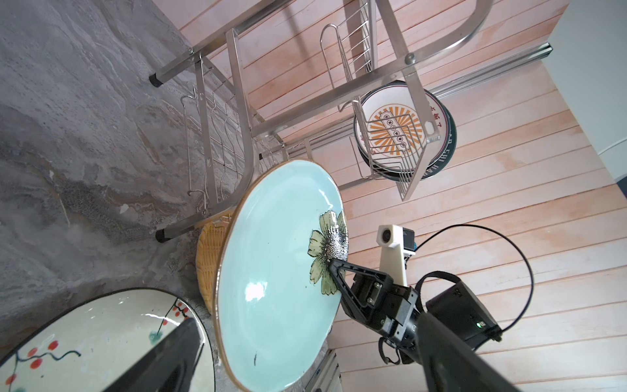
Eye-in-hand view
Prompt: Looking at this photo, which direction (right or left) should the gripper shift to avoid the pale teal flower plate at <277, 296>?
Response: Right

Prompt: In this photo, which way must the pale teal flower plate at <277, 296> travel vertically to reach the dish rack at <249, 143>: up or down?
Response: Up

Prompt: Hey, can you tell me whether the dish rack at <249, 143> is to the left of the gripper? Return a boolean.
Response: True

